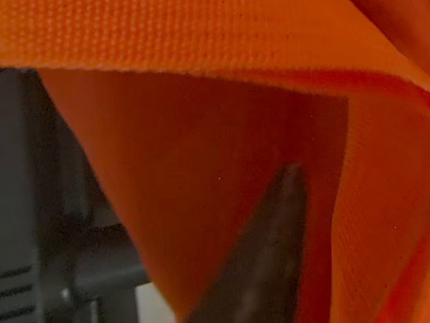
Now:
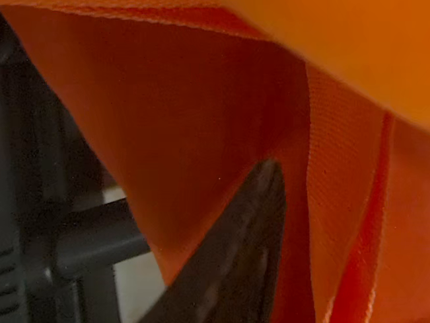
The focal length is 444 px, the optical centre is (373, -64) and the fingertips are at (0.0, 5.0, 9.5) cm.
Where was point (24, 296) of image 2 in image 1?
[41, 317]
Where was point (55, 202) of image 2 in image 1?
[75, 218]
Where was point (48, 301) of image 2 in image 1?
[66, 322]
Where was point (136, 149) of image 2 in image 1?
[149, 196]
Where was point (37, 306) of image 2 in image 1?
out of view
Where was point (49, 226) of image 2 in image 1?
[68, 244]
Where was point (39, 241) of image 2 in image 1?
[58, 258]
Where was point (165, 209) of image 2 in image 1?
[181, 263]
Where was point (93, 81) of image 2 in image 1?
[106, 114]
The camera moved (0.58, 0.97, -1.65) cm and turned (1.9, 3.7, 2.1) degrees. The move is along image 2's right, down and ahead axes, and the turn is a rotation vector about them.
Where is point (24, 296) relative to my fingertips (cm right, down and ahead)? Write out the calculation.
Match in image 1: (41, 317)
Lens distortion: small
With the camera's turn undone = (41, 317) rotated by (-1.9, -3.7, -2.1) degrees = (-2, 378)
Disparity in y = 378 − 296 = 82 px
Pixels from centre = 378 − (-64) = 442 px
Depth = (focal length × move down − pixels from centre × move ahead) ÷ disparity = (444 × 0.97 − 442 × (-1.65)) ÷ 82 = (430.68 − (-729.3)) ÷ 82 = 1159.98 ÷ 82 = 14.1 cm
Right of the camera ≈ -11.1 cm
Down from the camera ≈ 10.7 cm
From the fingertips = (right, down, depth) − fingertips = (-11.1, 10.7, 14.1) − (0.0, 5.0, 9.5) = (-11.1, 5.7, 4.6) cm
Between the fingers? no
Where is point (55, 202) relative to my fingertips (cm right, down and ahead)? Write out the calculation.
Match in image 1: (75, 218)
Lens distortion: small
With the camera's turn undone = (75, 218) rotated by (-1.9, -3.7, -2.1) degrees = (36, 265)
Disparity in y = 265 − 202 = 63 px
Pixels from centre = 265 − (-64) = 329 px
Depth = (focal length × move down − pixels from centre × move ahead) ÷ disparity = (444 × 0.97 − 329 × (-1.65)) ÷ 63 = (430.68 − (-542.85)) ÷ 63 = 973.53 ÷ 63 = 15.5 cm
Right of the camera ≈ -11.2 cm
Down from the camera ≈ 8.7 cm
From the fingertips = (right, down, depth) − fingertips = (-11.2, 8.7, 15.5) − (0.0, 5.0, 9.5) = (-11.2, 3.7, 6.0) cm
Between the fingers? no
